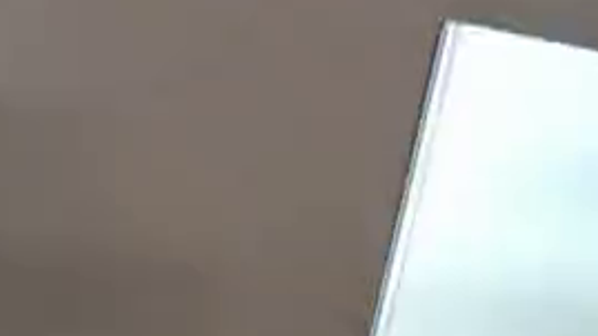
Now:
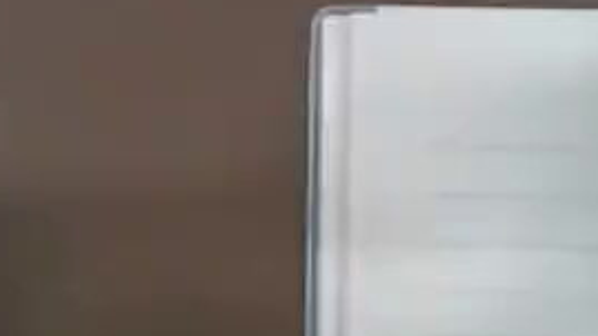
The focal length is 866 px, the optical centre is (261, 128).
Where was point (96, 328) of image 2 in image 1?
[324, 138]
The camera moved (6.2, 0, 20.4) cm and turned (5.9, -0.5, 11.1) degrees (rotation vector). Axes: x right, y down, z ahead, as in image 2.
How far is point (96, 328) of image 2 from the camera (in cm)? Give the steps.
Match in image 1: (324, 138)
Lens distortion: small
Without the rotation = (324, 138) rotated by (-5.9, 0.5, -11.1) degrees = (341, 214)
Shift in x = 341 - 96 = 245 px
Pixels from centre = 341 - 261 = 80 px
Depth = (focal length * move right - pixels from centre * move ahead) / shift = (866 * 6.2 - 80 * 20.4) / 245 = (5369.2 - 1632) / 245 = 3737.2 / 245 = 15.3 cm
